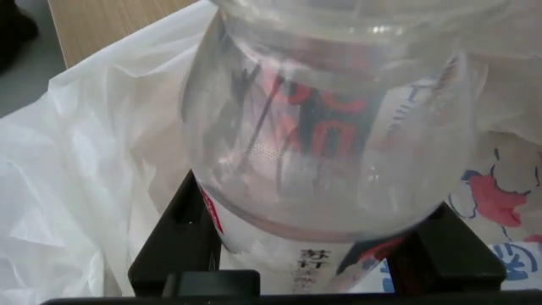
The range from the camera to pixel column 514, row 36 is 0.186 m.
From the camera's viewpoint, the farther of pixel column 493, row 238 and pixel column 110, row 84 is pixel column 493, row 238.
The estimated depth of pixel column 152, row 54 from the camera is 0.132 m.
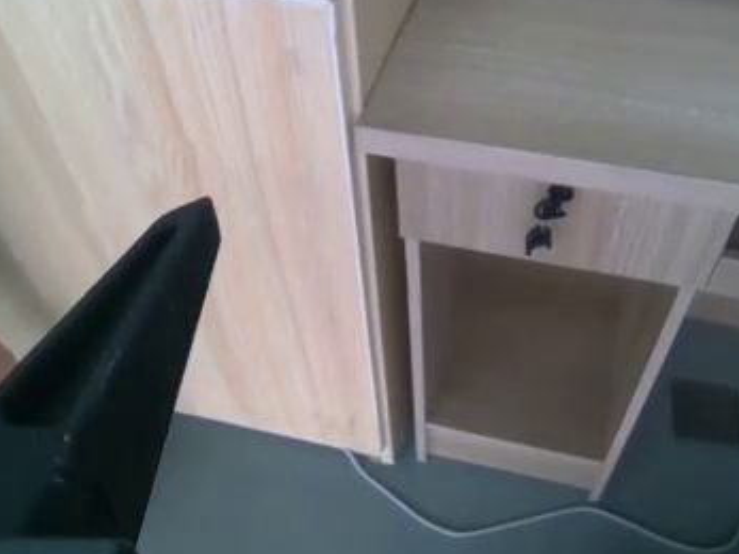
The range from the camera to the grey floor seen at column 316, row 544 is 1.053 m.
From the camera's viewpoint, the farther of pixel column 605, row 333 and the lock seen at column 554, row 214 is pixel column 605, row 333.
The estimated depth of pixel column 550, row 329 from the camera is 1.086 m.
